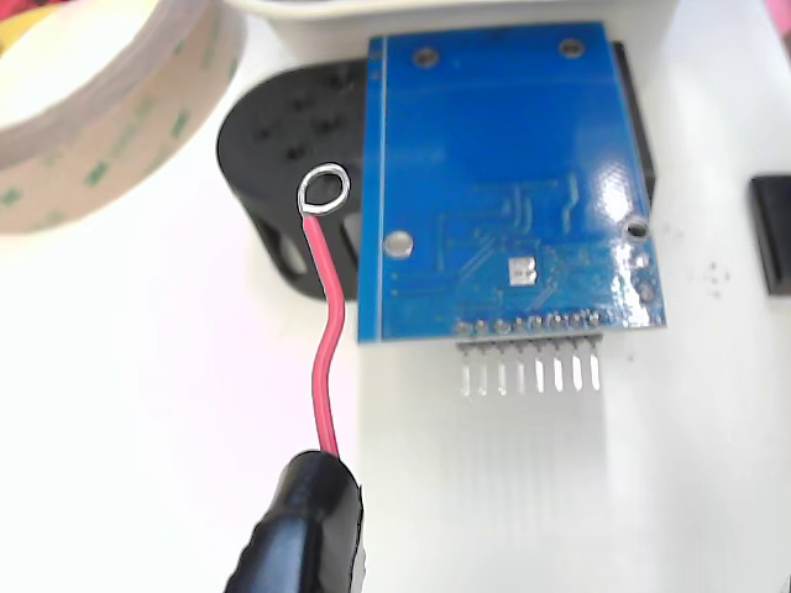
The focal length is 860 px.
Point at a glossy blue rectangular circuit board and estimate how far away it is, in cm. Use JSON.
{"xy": [508, 184], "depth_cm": 25.8}
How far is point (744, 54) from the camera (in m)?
0.360
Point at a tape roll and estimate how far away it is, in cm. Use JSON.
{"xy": [99, 111], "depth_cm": 34.4}
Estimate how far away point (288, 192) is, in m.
0.277
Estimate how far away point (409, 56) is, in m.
0.295
